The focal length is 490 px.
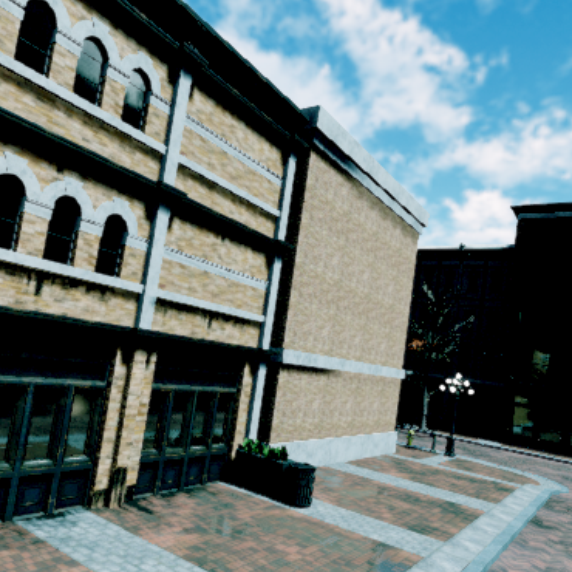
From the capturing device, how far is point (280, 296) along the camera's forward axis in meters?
14.2

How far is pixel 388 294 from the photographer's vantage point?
1967 cm

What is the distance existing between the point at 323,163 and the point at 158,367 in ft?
27.2

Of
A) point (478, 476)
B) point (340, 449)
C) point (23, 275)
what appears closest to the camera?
point (23, 275)

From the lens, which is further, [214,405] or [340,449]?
[340,449]

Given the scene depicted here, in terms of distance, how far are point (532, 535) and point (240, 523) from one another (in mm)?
7438

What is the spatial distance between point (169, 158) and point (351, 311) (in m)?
9.15

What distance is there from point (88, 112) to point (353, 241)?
10.3 meters

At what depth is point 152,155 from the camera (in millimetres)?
9805

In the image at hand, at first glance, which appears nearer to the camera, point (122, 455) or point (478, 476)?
point (122, 455)

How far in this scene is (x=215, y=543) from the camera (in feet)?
26.3

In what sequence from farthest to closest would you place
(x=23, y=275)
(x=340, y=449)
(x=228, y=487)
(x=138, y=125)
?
(x=340, y=449) > (x=228, y=487) > (x=138, y=125) > (x=23, y=275)

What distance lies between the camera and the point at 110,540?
24.4ft

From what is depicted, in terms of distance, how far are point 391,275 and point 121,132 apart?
13.1 metres

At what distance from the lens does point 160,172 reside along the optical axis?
9.95m

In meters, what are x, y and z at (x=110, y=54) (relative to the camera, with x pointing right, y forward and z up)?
(-3.12, 8.98, 4.05)

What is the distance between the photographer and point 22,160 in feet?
25.2

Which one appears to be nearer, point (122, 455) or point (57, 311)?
point (57, 311)

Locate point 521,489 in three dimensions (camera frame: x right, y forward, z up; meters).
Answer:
(7.98, 16.59, -6.95)

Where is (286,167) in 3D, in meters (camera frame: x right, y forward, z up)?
(-0.01, 13.40, 3.09)

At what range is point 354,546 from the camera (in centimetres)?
885

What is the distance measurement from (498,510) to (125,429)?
33.3ft

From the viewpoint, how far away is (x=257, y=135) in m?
12.5
